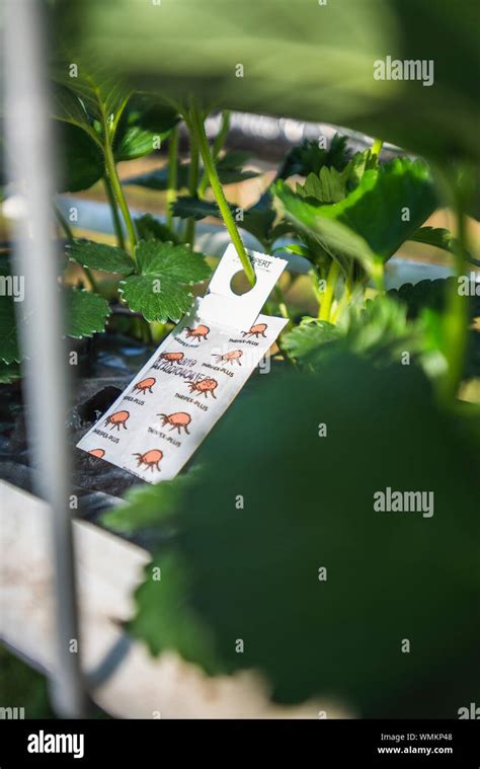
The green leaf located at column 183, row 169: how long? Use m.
Maybe 0.077 metres.

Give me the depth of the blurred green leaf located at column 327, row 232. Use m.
The blurred green leaf located at column 327, row 232 sits about 0.414 metres away.

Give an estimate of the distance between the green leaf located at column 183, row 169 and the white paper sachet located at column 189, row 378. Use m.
About 0.214 metres, straight-line.

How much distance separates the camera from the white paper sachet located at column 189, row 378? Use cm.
I'd say 50.1 centimetres.

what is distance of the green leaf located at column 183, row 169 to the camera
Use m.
Roughly 0.674 metres from the viewpoint.

